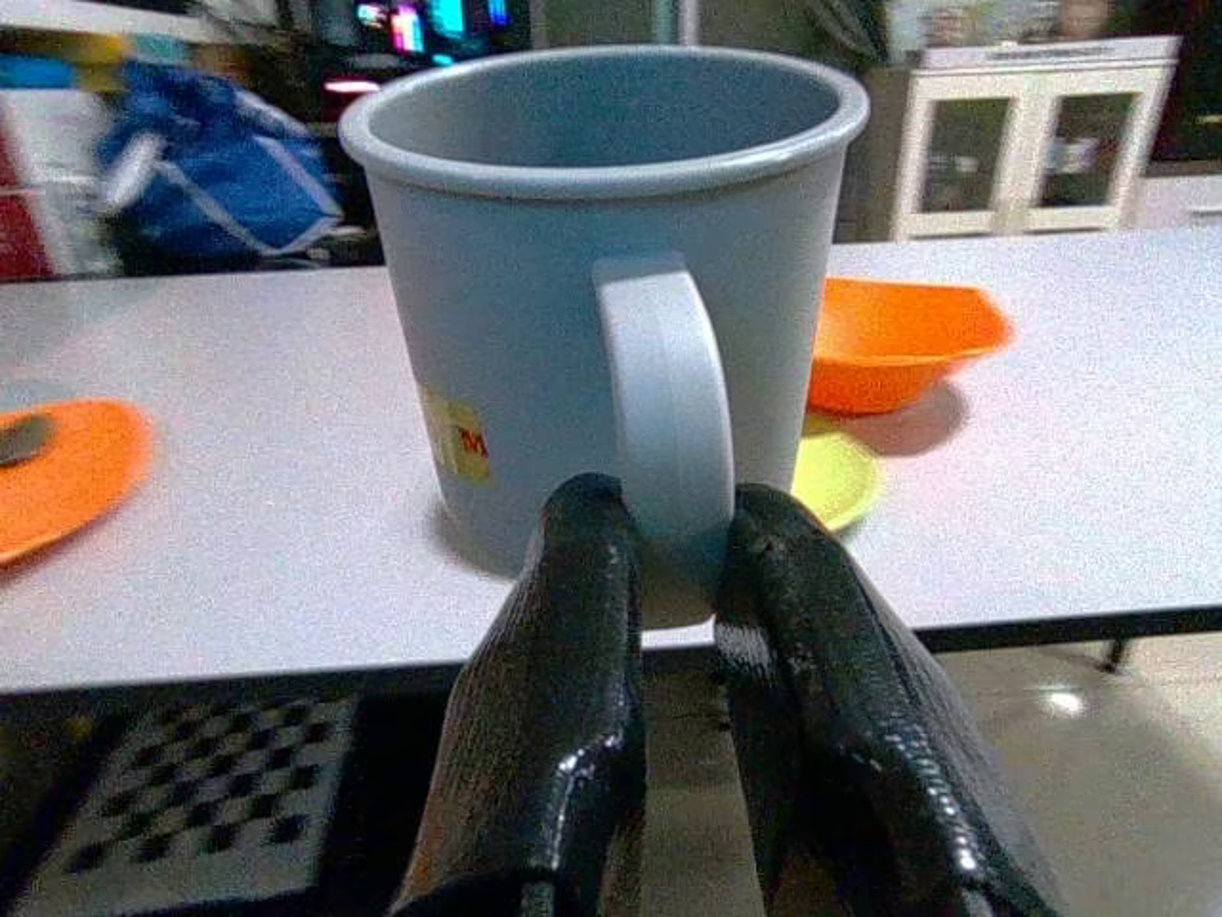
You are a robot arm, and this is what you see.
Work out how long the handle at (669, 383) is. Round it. 4 cm, roughly.
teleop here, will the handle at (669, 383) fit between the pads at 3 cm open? Yes.
